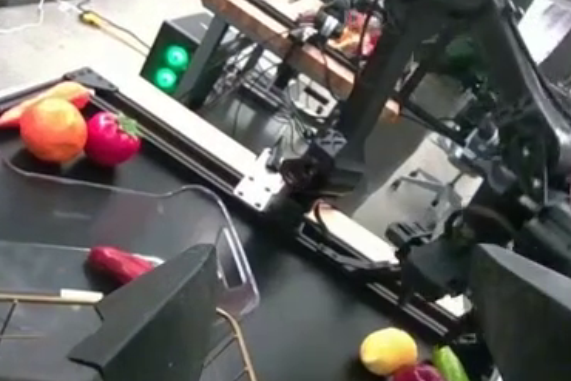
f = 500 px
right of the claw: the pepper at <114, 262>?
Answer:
No.
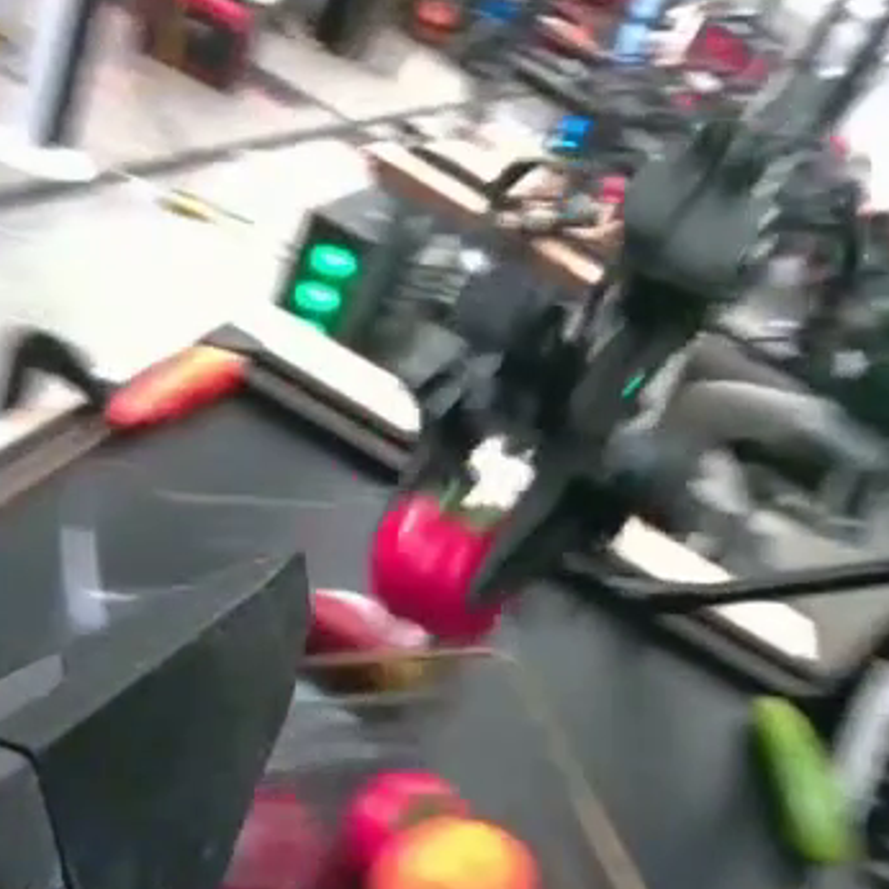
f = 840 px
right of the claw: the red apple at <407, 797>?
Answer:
No.
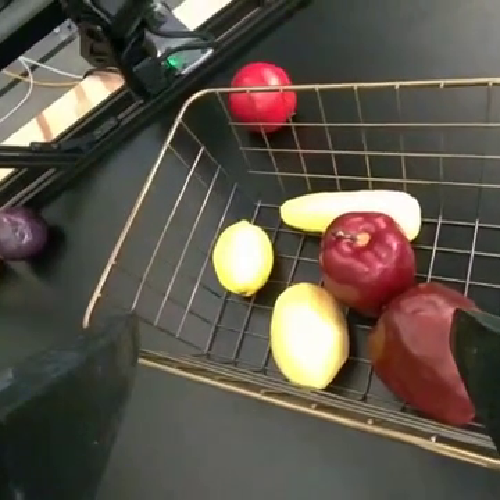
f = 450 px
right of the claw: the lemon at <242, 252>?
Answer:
No.
